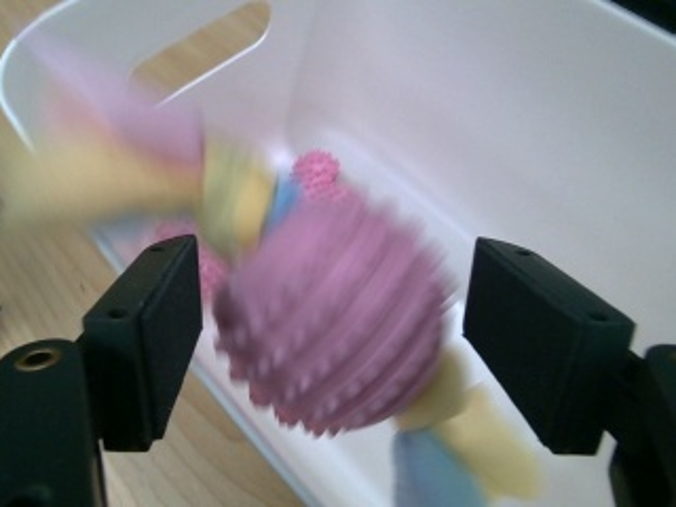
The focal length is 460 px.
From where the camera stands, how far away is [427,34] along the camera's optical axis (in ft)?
0.735

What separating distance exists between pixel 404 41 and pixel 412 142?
0.197ft

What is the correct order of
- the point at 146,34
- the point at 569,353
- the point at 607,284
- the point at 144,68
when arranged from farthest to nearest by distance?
the point at 144,68
the point at 607,284
the point at 146,34
the point at 569,353

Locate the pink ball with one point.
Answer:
(330, 326)

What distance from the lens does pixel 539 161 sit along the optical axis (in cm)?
22.4

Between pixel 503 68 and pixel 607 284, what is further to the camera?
pixel 607 284

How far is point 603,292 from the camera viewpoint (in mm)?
240

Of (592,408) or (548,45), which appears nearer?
(592,408)

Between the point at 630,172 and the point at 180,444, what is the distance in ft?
0.792

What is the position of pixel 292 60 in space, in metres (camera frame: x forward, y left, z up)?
(0.262, 0.026, 0.111)

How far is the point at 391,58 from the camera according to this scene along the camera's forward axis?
248 millimetres

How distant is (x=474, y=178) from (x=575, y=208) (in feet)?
0.180

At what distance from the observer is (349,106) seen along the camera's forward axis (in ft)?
0.958

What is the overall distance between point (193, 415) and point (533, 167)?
212 millimetres

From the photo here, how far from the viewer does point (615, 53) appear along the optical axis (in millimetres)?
175

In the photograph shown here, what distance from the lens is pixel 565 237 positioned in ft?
0.787

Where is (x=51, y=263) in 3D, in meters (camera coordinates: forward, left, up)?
(0.267, 0.177, -0.006)

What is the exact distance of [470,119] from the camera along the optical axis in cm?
23.8
